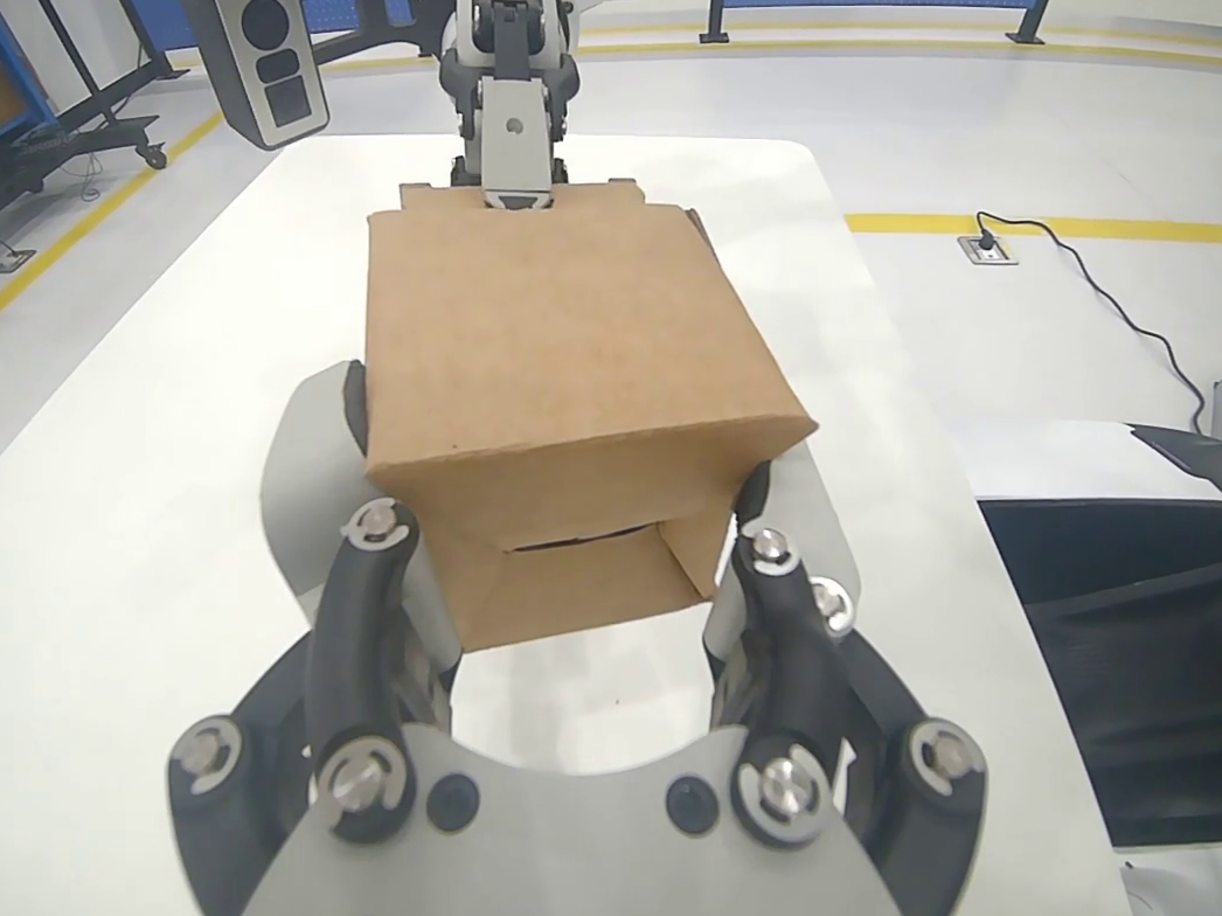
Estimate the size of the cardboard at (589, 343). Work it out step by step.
Real size ≈ 12.9 cm
Opposite edges: (586, 187), (595, 625)
Size in pixels = √((595 − 586)² + (625 − 187)²) = 438 px
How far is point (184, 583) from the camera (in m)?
0.280
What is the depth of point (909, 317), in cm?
131.6
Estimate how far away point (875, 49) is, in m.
2.507
